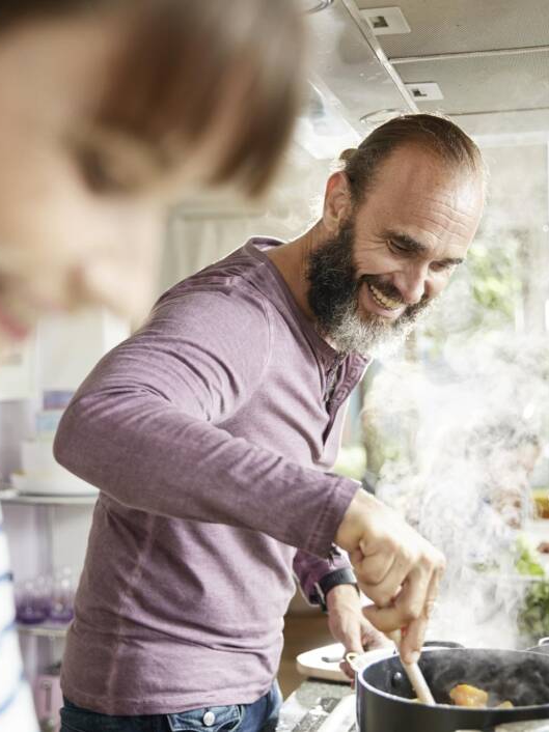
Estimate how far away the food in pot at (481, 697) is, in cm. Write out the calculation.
Endpoints: (449, 695), (514, 704)
Real size ≈ 6.9 cm
Size in the image = √((514 − 449)² + (704 − 695)²) = 66 px
Focal length ≈ 1030 px
Depth = focal length × real size / size in the image = 1030 × 6.9 / 66 = 107.7 cm
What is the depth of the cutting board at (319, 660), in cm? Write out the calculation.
Endpoints: (295, 661), (343, 661)
Real size ≈ 7.3 cm
Size in the image = 343 − 295 = 48 px
Depth = focal length × real size / size in the image = 1030 × 7.3 / 48 = 156.6 cm
